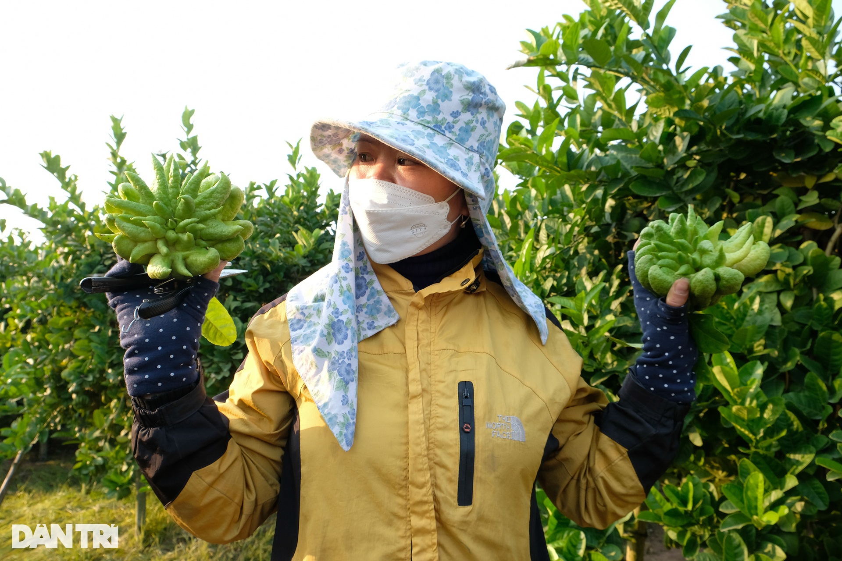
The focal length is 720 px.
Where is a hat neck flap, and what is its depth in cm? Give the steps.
Location: (337, 324)
Endpoints: (342, 447), (347, 177)
Size in the image = sqrt((347 - 342)^2 + (447 - 177)^2) = 270 px
True size: about 33.9 cm
Depth = focal length * true size / size in the image = 720 * 33.9 / 270 = 90.4 cm
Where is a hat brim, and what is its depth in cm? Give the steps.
Location: (404, 141)
Endpoints: (312, 129), (490, 168)
Size in the image = sqrt((490 - 312)^2 + (168 - 129)^2) = 182 px
True size: about 24.4 cm
Depth = focal length * true size / size in the image = 720 * 24.4 / 182 = 96.5 cm
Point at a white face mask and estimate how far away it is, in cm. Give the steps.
Location: (397, 218)
Endpoints: (348, 201), (446, 233)
Size in the image = sqrt((446 - 348)^2 + (233 - 201)^2) = 103 px
True size: about 13.8 cm
Depth = focal length * true size / size in the image = 720 * 13.8 / 103 = 96.5 cm
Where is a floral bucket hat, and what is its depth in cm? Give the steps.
Location: (350, 282)
Endpoints: (316, 404), (465, 67)
Size in the image = sqrt((465 - 316)^2 + (404 - 67)^2) = 368 px
True size: about 49.1 cm
Depth = focal length * true size / size in the image = 720 * 49.1 / 368 = 96.1 cm
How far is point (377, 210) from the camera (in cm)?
95.1
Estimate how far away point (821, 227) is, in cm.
115.8
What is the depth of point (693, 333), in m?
0.93
